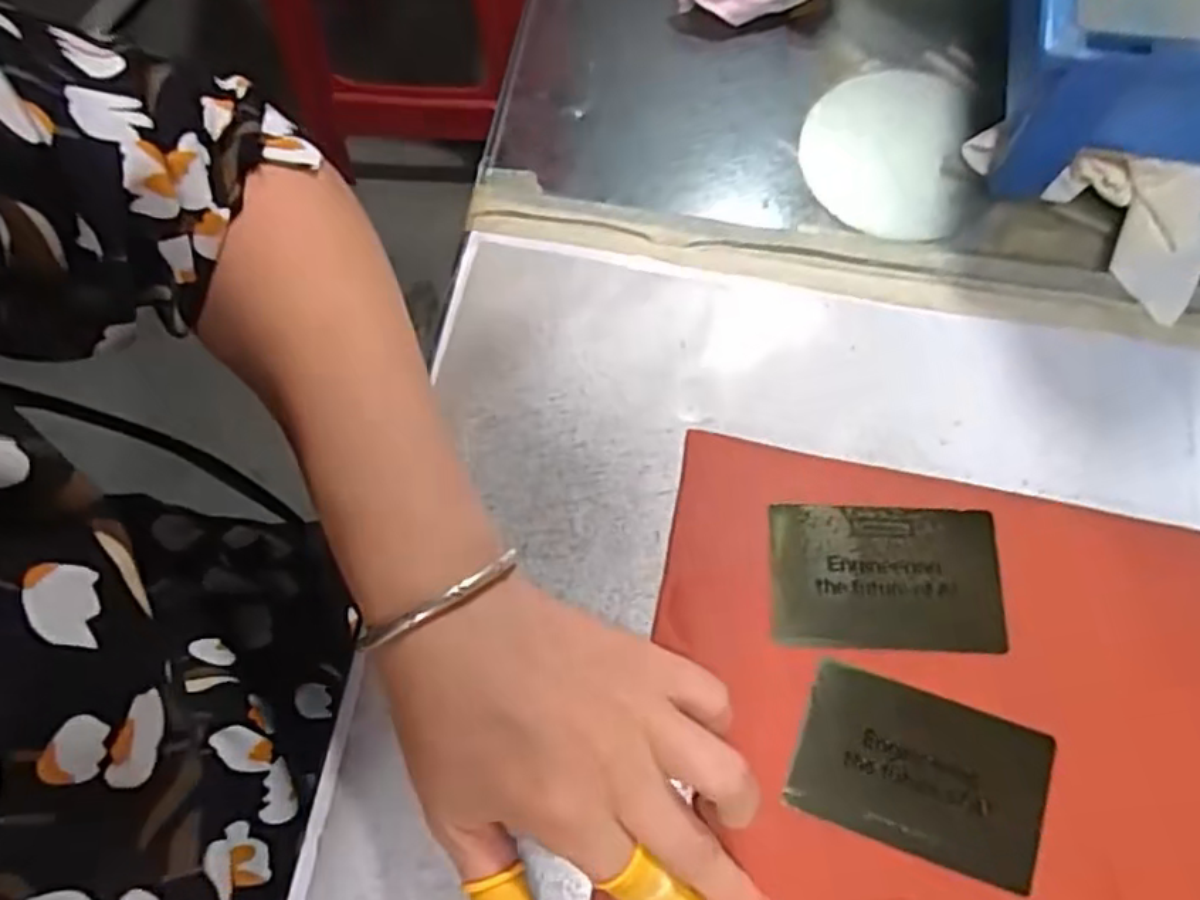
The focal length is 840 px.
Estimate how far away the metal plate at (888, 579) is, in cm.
30.8
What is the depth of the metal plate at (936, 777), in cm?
28.5
